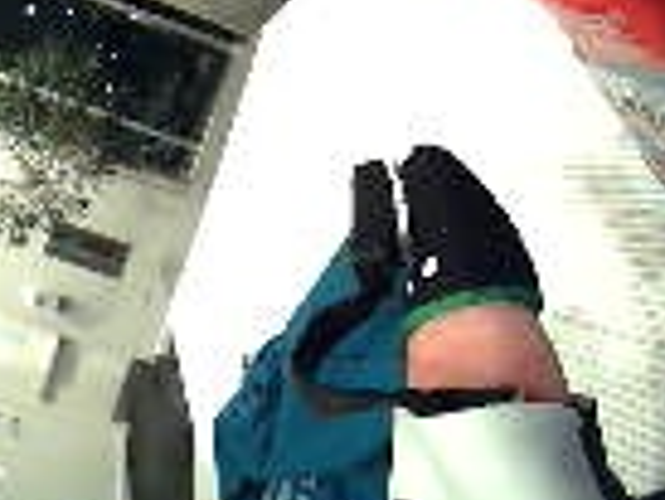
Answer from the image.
What distance is the surface at column 65, row 381 from the camera at? [meters]
3.02 m
Range to the surface at column 16, row 400? [meters]
2.82 m
Work out how far the surface at column 41, row 274 is from the surface at column 16, row 400. [meters]
1.41 m
